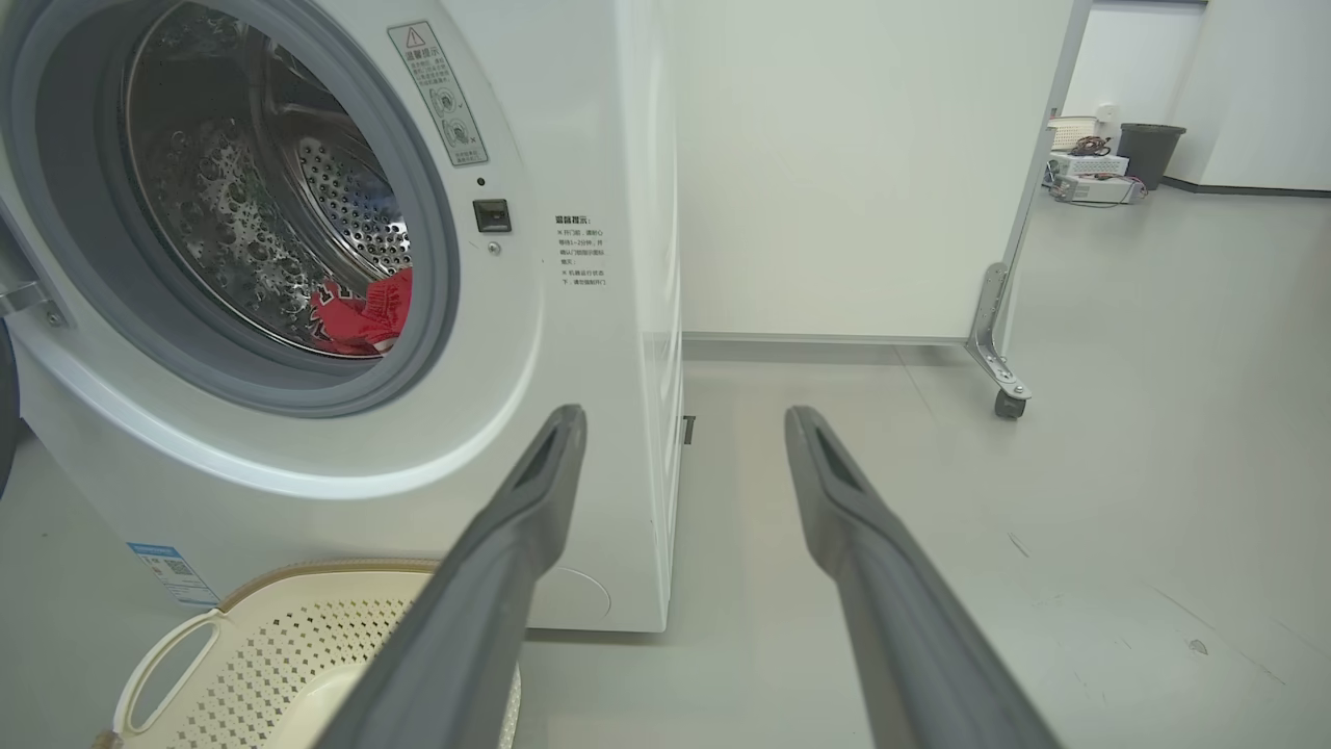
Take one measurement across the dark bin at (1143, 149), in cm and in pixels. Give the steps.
Real size ≈ 22.2 cm
Edge pixels: (1120, 139), (1168, 160)
Size in pixels = √((1168 - 1120)² + (160 - 139)²) = 52 px
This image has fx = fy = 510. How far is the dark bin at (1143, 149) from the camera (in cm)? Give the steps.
Depth = focal length · real size / size in pixels = 510 · 22.2 / 52 = 217.7 cm
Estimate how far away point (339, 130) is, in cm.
61.7
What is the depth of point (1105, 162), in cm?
215.9
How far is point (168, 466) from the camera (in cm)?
43.5
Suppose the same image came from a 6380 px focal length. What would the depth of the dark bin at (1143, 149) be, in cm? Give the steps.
Depth = focal length · real size / size in pixels = 6380 · 22.2 / 52 = 2723.8 cm
